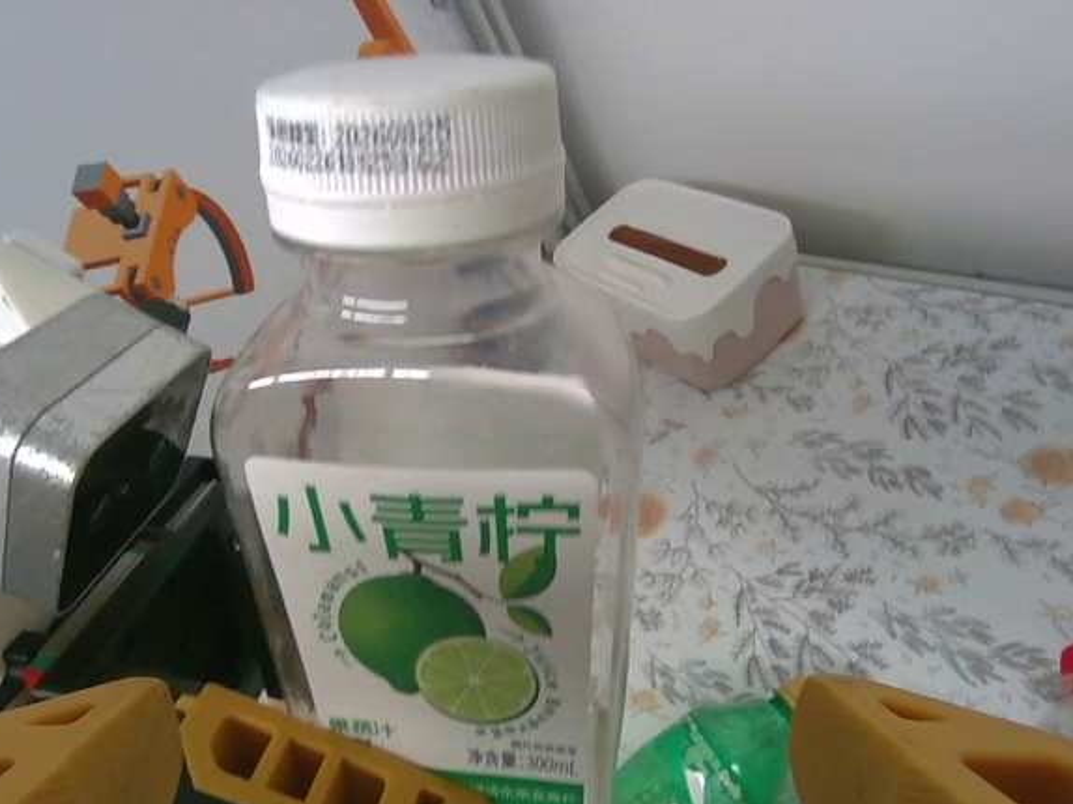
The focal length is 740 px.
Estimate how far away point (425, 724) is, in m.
0.14
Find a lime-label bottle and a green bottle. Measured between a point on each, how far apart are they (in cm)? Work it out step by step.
Lime-label bottle: at (427, 425), depth ≈ 10.0 cm
Green bottle: at (713, 771), depth ≈ 37.3 cm
Difference across the image ≈ 21.0 cm
Depth difference = 37.3 − 10.0 = 27.3 cm
Distance = √(difference across the image² + depth difference²) = √(21.0² + 27.3²) = 34.4 cm
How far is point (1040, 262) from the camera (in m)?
0.55
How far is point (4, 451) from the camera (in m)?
0.11
